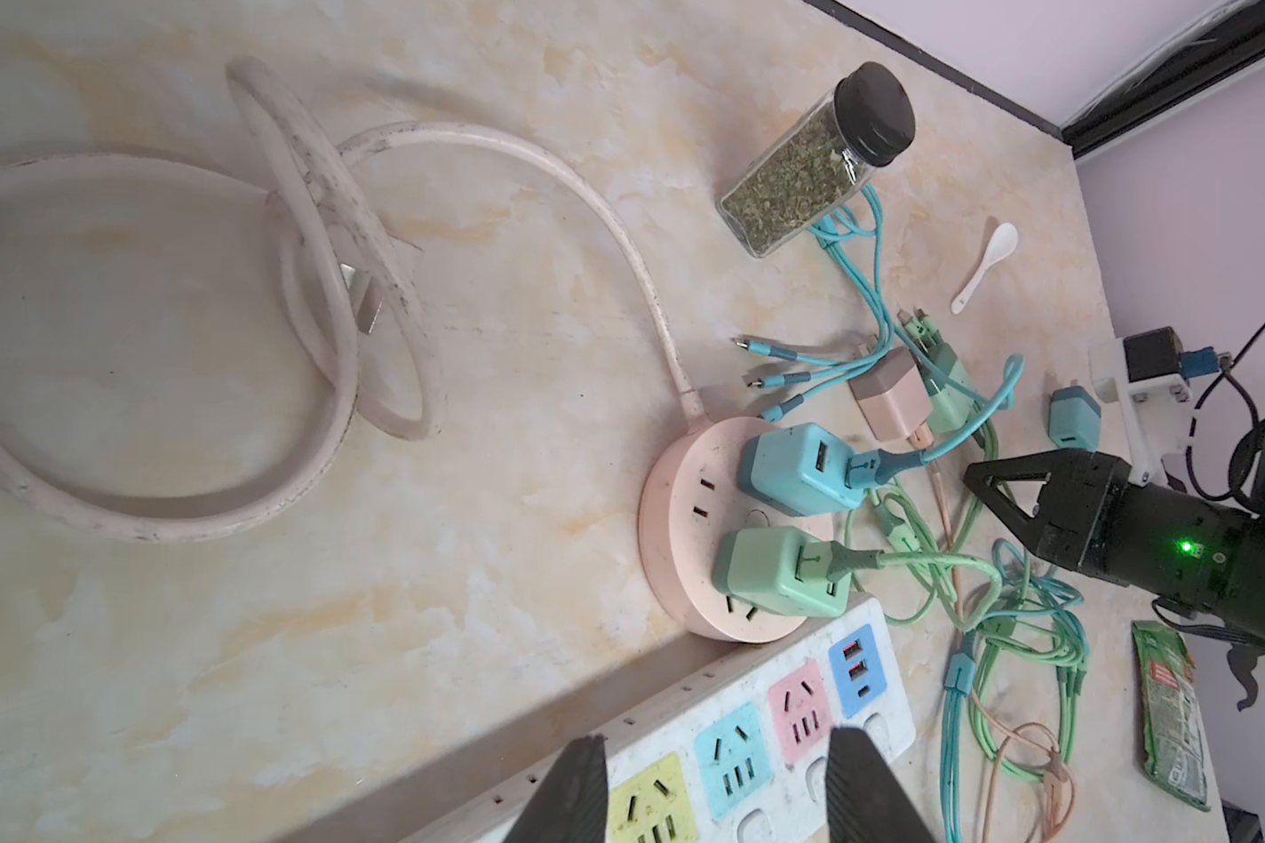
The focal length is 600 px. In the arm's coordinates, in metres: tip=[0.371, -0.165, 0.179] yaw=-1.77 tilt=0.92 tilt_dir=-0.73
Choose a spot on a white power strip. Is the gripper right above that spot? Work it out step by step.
White power strip: at (718, 752)
Going straight down, the gripper lands at: (464, 684)
Offset right in the image ≈ 0.099 m
Offset up in the image ≈ -0.028 m
Image right, in the arm's axes = (cos(yaw), sin(yaw)) = (cos(-1.77), sin(-1.77)) = (-0.198, -0.980)
Image up, in the arm's axes = (-sin(yaw), cos(yaw)) = (0.980, -0.198)
Move = offset right * image right + offset up * image up = 0.099 * (-0.198, -0.980) + (-0.028) * (0.980, -0.198) = (-0.047, -0.091) m
Target = tip + move = (0.371, -0.165) + (-0.047, -0.091) = (0.324, -0.256) m
Distance to move = sqrt((-0.047)^2 + (-0.091)^2) = 0.102 m
Lined up (within 0.02 m)? 0.102 >= 0.02, so no
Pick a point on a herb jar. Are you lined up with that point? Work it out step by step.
Herb jar: at (855, 131)
Going straight down, the gripper lands at: (464, 684)
Offset right in the image ≈ 0.125 m
Offset up in the image ≈ 0.224 m
Image right, in the arm's axes = (cos(yaw), sin(yaw)) = (cos(-1.77), sin(-1.77)) = (-0.198, -0.980)
Image up, in the arm's axes = (-sin(yaw), cos(yaw)) = (0.980, -0.198)
Move = offset right * image right + offset up * image up = 0.125 * (-0.198, -0.980) + 0.224 * (0.980, -0.198) = (0.195, -0.167) m
Target = tip + move = (0.371, -0.165) + (0.195, -0.167) = (0.566, -0.332) m
Distance to move = sqrt(0.195^2 + (-0.167)^2) = 0.257 m
Lined up (within 0.02 m)? 0.257 >= 0.02, so no
